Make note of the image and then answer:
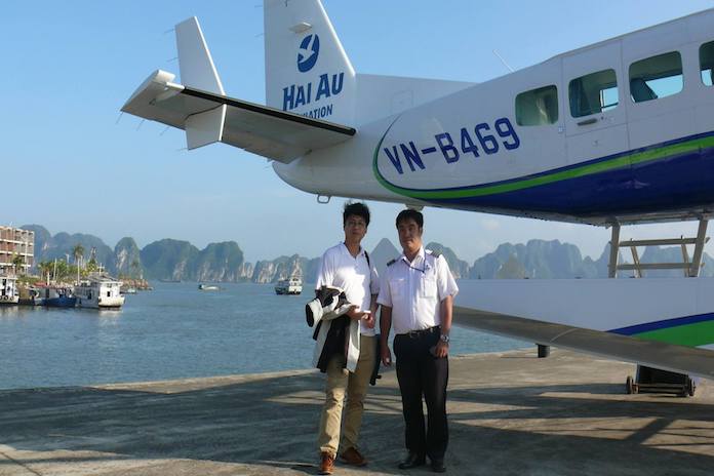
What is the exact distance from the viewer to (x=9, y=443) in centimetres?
488

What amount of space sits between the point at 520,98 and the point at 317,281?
331 cm

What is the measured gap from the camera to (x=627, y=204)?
571 cm

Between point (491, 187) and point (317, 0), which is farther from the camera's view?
point (317, 0)

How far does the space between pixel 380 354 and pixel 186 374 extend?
26.2m

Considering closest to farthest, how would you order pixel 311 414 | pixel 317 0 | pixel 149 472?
pixel 149 472 → pixel 311 414 → pixel 317 0

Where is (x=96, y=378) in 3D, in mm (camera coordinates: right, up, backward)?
(-11833, -6371, -27609)

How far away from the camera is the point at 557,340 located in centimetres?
543

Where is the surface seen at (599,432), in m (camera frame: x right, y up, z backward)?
(2.29, -1.83, -5.72)

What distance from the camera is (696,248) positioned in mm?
5746

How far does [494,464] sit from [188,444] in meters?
2.44

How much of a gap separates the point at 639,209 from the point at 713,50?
4.90 feet

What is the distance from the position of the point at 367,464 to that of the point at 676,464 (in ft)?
7.85

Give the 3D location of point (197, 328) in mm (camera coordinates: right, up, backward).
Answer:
(-14517, -8262, -55219)

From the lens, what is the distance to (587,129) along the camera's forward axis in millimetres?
5762

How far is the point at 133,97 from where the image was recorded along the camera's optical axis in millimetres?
6012

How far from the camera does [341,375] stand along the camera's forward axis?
418cm

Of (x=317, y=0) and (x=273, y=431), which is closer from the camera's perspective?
(x=273, y=431)

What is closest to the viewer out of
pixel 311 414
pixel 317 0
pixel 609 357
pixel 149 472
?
pixel 149 472

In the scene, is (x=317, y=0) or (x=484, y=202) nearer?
(x=484, y=202)

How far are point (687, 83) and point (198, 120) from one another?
15.4 ft

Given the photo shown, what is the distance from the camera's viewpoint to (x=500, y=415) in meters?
6.44

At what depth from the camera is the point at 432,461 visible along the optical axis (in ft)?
13.8
